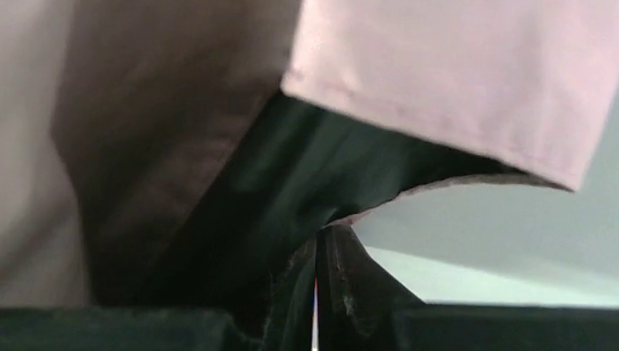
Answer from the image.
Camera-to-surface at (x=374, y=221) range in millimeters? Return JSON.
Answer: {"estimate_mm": 144}
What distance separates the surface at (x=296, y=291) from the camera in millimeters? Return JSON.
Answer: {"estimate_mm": 85}
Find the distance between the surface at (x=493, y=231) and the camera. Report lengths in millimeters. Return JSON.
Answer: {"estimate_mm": 133}
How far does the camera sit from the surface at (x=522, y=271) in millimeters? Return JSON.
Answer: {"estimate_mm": 137}
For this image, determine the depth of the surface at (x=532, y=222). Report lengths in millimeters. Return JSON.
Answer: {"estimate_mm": 127}
